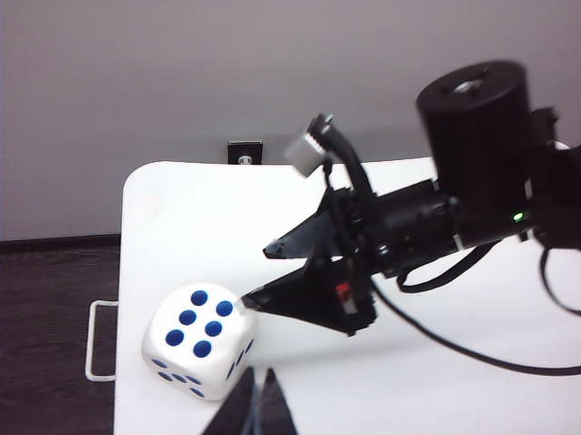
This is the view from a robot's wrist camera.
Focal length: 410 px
depth of the spot at pixel (19, 354)
Answer:
108 centimetres.
Which is closer to the camera if you compare the spot at pixel (187, 260) and the spot at pixel (11, 356)?
Answer:
The spot at pixel (187, 260).
Measure the spot at pixel (19, 354) to the spot at pixel (381, 131), straight line.
Answer:
110 centimetres.
Estimate the camera's range to the spot at pixel (456, 164).
Answer:
25 centimetres.
Is the spot at pixel (168, 51) in front of the spot at pixel (433, 419), as seen from the camera? Reply YES or NO.
Answer:
NO.
Work out how far the spot at pixel (381, 131) is from the camera's viewpoint.
Answer:
107 centimetres.
Report the point-to-point distance between the spot at pixel (456, 164) and the spot at pixel (433, 419).
Answer:
29 centimetres.
